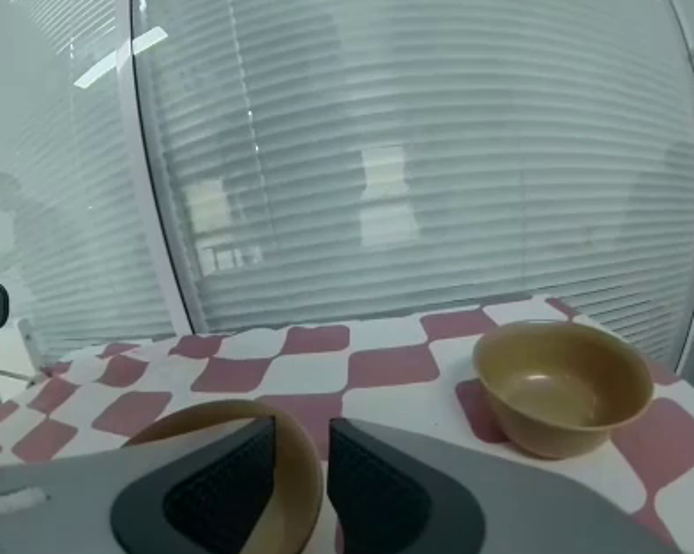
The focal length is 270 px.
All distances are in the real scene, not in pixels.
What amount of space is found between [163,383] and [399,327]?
288mm

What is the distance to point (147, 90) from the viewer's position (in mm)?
287

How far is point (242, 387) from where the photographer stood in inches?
9.34

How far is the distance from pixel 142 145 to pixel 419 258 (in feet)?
1.402

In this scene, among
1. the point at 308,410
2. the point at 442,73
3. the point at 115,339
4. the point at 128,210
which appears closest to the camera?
the point at 308,410

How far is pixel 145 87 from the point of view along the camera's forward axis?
0.936 feet

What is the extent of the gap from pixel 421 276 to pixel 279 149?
25.5 centimetres

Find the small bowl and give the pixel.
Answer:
(562,385)

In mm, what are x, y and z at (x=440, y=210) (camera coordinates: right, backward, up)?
(124, -347, 88)

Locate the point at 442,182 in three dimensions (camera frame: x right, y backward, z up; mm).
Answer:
(126, -337, 123)

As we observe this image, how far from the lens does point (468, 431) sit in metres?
0.169

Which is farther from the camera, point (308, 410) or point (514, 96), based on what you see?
point (514, 96)

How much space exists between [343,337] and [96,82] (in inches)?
22.26

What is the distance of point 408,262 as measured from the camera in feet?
1.197

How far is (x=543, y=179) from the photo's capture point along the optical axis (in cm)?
33.3

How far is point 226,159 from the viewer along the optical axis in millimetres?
325

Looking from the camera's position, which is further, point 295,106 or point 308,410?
point 295,106

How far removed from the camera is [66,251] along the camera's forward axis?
0.346 m
